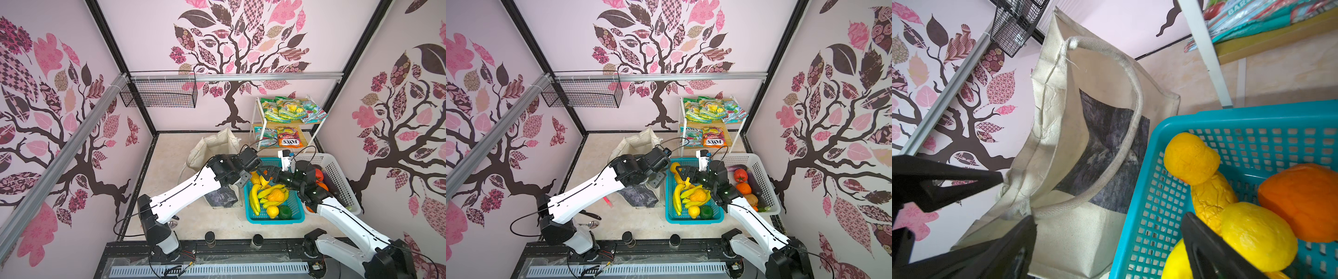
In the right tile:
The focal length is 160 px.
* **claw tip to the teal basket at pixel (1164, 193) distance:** 18 centimetres
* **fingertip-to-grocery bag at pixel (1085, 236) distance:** 17 centimetres
